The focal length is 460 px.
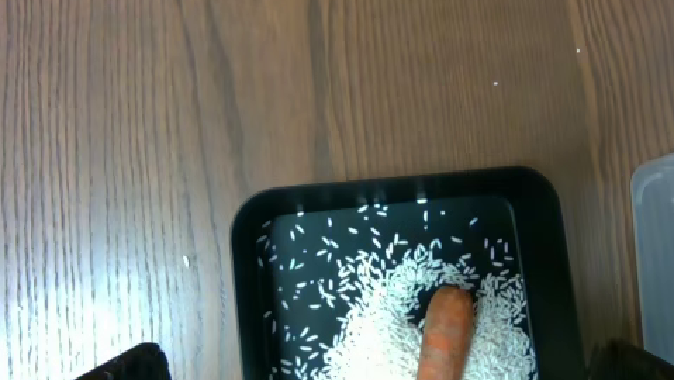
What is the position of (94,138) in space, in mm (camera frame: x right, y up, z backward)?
(-142, 30, -283)

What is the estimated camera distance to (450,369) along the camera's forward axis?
25.2cm

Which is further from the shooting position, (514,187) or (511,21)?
(511,21)

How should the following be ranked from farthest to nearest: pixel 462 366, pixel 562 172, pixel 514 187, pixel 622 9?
pixel 622 9
pixel 562 172
pixel 514 187
pixel 462 366

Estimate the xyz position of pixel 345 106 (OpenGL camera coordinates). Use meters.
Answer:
(0.006, 0.054, -0.299)

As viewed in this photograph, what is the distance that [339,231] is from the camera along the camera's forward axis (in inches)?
11.14

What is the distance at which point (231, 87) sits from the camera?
29.5cm

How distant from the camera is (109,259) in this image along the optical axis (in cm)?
27.2

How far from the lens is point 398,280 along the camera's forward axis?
0.921ft

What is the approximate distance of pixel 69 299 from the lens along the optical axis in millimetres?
267

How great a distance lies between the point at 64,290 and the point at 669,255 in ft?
1.201

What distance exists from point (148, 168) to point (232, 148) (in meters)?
0.050

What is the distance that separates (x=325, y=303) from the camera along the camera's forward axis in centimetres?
27.5

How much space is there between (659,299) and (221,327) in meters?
0.281

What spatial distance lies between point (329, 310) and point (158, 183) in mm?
127

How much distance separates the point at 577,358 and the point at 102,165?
30.0cm

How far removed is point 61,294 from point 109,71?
5.26 inches

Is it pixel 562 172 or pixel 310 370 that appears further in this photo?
pixel 562 172

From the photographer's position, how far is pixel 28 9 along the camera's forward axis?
11.51 inches

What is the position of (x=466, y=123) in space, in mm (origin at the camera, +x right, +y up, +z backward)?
(88, 45, -305)

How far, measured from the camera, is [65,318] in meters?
0.265

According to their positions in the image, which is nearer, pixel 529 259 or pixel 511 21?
pixel 529 259

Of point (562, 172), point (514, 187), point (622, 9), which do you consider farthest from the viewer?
point (622, 9)
